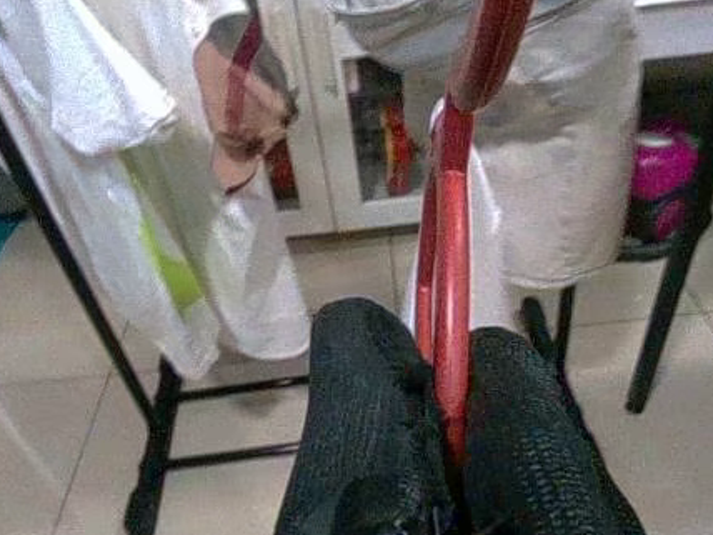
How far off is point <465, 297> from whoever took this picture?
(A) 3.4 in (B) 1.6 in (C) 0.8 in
(A)

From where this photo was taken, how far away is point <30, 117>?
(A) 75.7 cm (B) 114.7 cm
(A)

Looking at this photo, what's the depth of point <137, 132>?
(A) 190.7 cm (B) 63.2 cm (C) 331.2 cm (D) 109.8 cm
(B)

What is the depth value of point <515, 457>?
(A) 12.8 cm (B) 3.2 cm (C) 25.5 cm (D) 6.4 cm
(D)

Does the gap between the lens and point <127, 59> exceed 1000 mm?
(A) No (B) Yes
(A)

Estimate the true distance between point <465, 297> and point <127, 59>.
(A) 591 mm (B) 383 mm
(A)

